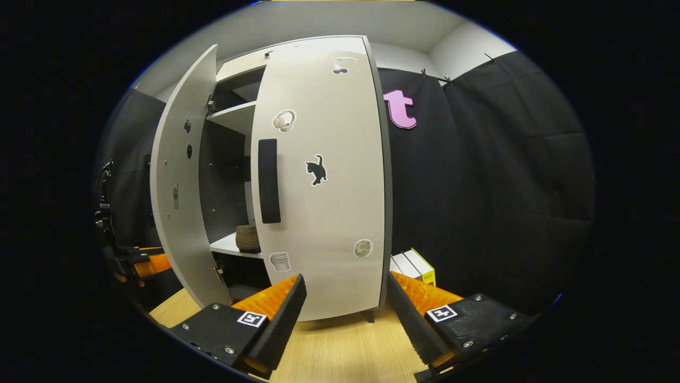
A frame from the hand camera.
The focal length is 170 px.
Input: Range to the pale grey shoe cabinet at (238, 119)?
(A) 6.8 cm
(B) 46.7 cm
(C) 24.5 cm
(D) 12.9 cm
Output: B
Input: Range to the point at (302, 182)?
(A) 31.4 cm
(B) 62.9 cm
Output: A
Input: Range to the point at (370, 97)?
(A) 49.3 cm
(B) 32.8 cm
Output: B
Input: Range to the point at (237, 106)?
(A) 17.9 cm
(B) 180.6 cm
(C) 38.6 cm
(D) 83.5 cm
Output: C
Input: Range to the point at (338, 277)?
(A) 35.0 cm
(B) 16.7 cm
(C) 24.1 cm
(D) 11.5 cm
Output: A
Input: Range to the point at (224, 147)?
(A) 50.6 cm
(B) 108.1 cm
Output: A
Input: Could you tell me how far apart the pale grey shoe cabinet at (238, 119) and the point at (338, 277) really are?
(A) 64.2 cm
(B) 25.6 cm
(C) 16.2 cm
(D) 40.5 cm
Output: A
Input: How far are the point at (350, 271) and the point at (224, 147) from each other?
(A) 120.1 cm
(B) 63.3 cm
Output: B
